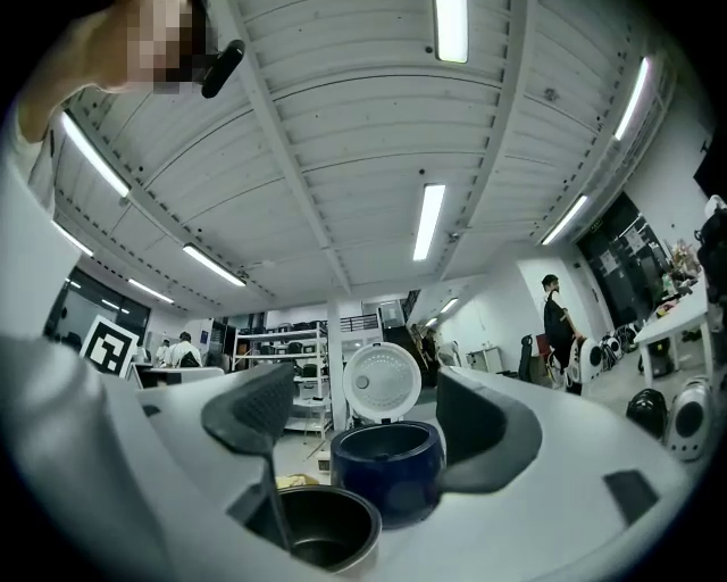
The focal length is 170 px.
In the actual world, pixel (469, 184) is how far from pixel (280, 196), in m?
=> 2.286 m
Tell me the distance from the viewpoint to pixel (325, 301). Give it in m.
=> 3.899 m
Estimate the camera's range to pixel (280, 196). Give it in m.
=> 1.732 m
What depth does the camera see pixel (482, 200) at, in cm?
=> 173.9 cm
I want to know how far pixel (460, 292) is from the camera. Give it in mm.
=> 4846 mm
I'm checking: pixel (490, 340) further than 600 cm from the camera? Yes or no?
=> no
